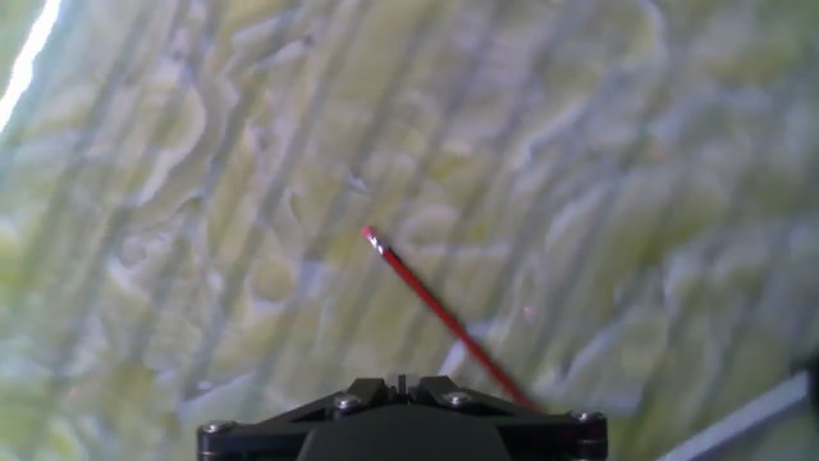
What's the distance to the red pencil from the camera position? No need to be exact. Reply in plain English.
I'd estimate 382 mm.
